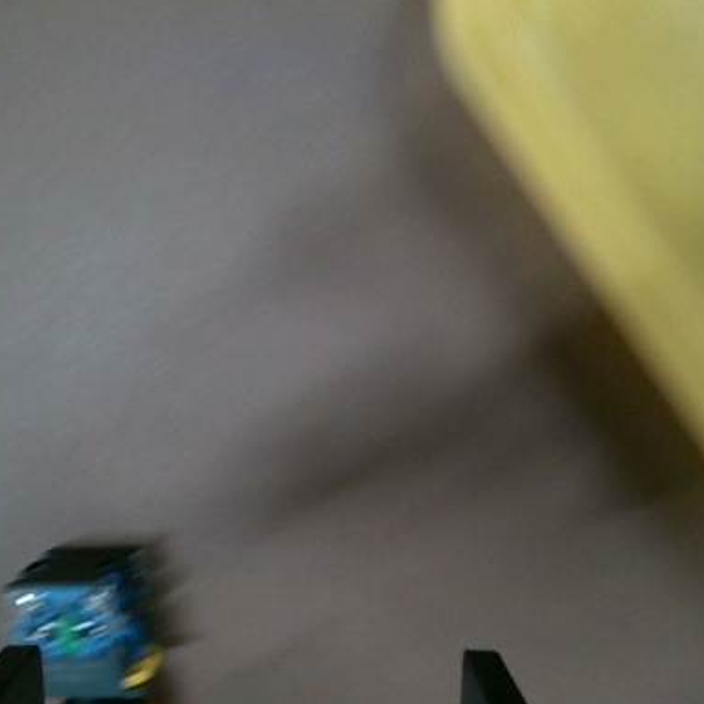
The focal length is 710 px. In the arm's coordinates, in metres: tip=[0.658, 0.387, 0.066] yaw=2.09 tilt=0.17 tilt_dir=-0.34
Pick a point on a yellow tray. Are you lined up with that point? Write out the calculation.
Yellow tray: pixel (688, 113)
Where the gripper would land: (298, 539)
Gap right in the picture ≈ 0.108 m
Gap up in the picture ≈ 0.127 m
Picture right, in the arm's axes = (cos(yaw), sin(yaw)) = (cos(2.09), sin(2.09)) = (-0.496, 0.868)
Picture up, in the arm's axes = (-sin(yaw), cos(yaw)) = (-0.868, -0.496)
Move = gap right × picture right + gap up × picture up = 0.108 × (-0.496, 0.868) + 0.127 × (-0.868, -0.496) = (-0.164, 0.031) m
Goal = tip + move = (0.658, 0.387) + (-0.164, 0.031) = (0.494, 0.418) m
Distance to move = √((-0.164)² + 0.031²) = 0.167 m
Lined up (within 0.02 m)? 0.167 ≥ 0.02, so no
